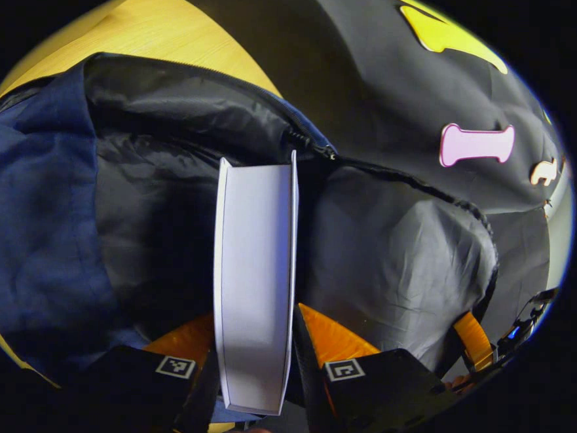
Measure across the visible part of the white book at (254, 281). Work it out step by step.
True size: about 4.2 cm
Edges: (213, 280), (294, 283)
Size in pixels = sqrt((294 - 213)^2 + (283 - 280)^2) = 81 px
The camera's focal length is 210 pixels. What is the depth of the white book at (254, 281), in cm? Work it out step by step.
Distance = focal length * true size / size in pixels = 210 * 4.2 / 81 = 10.9 cm
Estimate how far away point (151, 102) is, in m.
0.09
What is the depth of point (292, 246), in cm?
10.3
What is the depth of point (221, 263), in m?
0.10
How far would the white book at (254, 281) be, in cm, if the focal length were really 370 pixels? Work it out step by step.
Distance = focal length * true size / size in pixels = 370 * 4.2 / 81 = 19.2 cm
